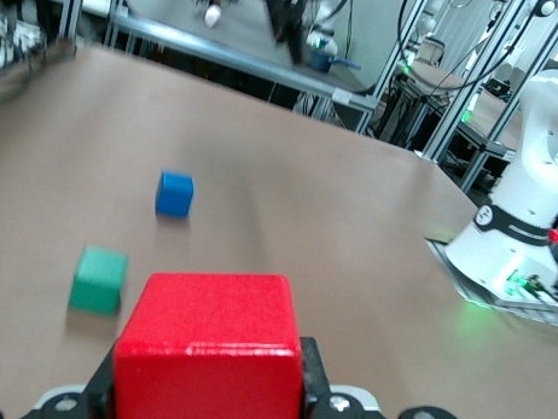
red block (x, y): (204,387)
